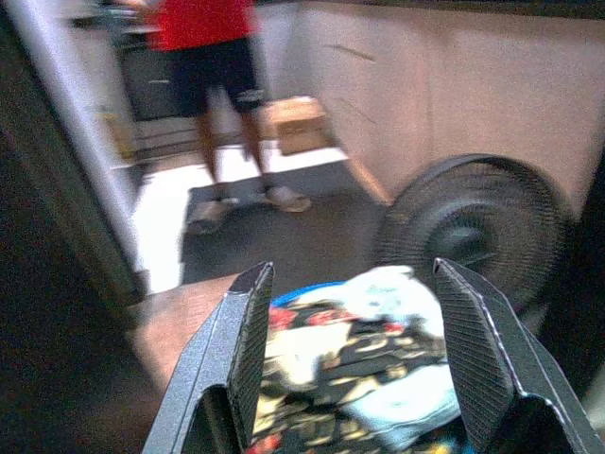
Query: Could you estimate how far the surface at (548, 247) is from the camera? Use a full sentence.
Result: Measured from the camera, the surface at (548, 247) is 0.617 meters away.
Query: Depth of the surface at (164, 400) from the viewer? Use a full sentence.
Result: The photo places the surface at (164, 400) at a depth of 0.069 meters.
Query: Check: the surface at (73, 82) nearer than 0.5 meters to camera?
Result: no
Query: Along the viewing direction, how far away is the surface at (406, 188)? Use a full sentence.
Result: Relative to the camera, the surface at (406, 188) sits at a depth of 0.583 meters.
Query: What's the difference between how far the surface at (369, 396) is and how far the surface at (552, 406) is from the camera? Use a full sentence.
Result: The surface at (369, 396) is farther from the camera than the surface at (552, 406) by 0.318 meters.
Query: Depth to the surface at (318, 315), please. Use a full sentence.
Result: From the lens, the surface at (318, 315) is about 0.463 meters away.
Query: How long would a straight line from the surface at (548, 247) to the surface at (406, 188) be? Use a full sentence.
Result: The actual distance between the surface at (548, 247) and the surface at (406, 188) is close to 0.256 meters.
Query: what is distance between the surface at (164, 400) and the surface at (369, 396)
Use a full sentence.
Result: The Euclidean distance from the surface at (164, 400) to the surface at (369, 396) measures 0.353 meters.
